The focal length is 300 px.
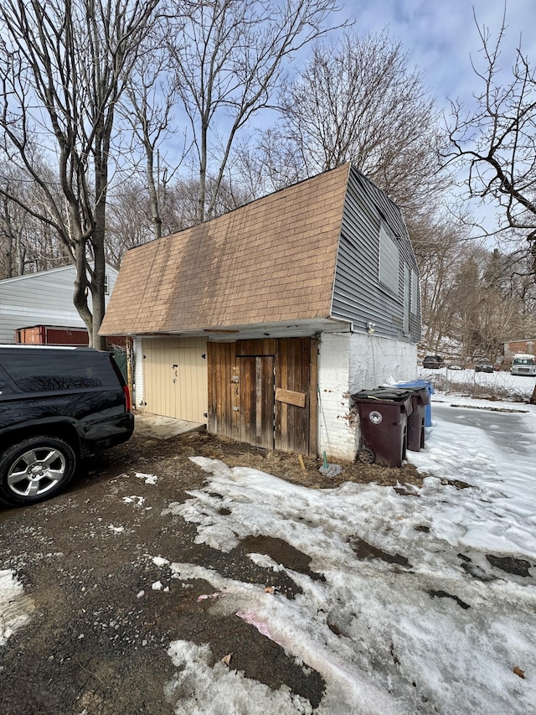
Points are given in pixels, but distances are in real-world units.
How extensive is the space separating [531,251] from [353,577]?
1343cm

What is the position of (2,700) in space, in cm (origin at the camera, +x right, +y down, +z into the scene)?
(-139, 179, 156)

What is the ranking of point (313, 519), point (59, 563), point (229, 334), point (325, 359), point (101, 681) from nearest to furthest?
point (101, 681) < point (59, 563) < point (313, 519) < point (325, 359) < point (229, 334)

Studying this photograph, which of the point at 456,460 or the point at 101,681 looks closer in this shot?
the point at 101,681

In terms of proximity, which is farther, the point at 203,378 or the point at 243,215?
the point at 203,378

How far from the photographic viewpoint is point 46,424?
3.63 m

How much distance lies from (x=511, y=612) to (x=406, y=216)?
49.3 ft

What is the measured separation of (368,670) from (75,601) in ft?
6.76

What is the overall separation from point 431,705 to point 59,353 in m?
4.79

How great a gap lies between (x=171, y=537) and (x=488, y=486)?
4337mm

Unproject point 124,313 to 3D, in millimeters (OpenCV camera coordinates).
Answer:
(-3650, -1128, 7574)

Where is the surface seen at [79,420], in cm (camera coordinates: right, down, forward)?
(-247, 83, 392)

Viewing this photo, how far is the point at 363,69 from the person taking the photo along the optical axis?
12.1 meters

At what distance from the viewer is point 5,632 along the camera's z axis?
6.35 ft

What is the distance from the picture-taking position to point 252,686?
1.63 metres

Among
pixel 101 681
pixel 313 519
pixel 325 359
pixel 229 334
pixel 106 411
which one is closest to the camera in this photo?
pixel 101 681

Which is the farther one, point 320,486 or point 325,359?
point 325,359

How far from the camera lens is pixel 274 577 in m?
2.45

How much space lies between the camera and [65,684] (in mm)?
1637

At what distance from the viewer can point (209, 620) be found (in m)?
2.04

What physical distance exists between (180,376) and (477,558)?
6622mm

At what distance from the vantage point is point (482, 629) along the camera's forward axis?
204cm

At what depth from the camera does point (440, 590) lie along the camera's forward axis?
2389mm
